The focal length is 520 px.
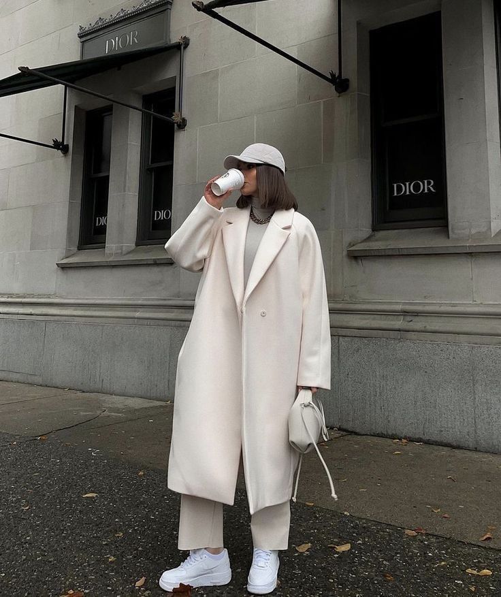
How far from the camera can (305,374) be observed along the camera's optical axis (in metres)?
2.34

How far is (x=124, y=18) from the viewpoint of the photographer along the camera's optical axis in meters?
7.66

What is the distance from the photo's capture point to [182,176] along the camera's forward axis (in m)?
6.99

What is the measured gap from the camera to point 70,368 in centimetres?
766

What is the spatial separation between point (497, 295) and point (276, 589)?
11.3ft

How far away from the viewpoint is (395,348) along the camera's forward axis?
5.02m

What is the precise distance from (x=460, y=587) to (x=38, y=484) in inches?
113

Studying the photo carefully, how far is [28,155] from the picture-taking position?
8.77m

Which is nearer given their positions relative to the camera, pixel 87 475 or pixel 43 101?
pixel 87 475

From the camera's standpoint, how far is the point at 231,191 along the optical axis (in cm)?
244

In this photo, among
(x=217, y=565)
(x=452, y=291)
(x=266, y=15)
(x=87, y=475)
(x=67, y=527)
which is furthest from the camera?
(x=266, y=15)

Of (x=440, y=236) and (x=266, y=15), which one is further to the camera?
(x=266, y=15)

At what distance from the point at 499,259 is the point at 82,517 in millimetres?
3988

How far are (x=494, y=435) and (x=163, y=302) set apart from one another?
419 cm

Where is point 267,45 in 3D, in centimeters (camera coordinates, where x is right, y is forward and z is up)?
(17, 535, 263)

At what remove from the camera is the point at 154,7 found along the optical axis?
7.38m

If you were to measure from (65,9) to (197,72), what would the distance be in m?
3.32

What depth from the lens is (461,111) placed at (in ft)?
16.3

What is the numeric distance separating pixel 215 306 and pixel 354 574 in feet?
4.72

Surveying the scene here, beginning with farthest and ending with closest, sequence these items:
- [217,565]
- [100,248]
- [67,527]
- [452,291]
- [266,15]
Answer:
[100,248], [266,15], [452,291], [67,527], [217,565]

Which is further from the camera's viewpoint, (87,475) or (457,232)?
(457,232)

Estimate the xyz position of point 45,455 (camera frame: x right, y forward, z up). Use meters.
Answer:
(-1.77, 4.44, -1.35)

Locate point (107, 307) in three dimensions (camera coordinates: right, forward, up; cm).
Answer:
(-206, 745, -13)
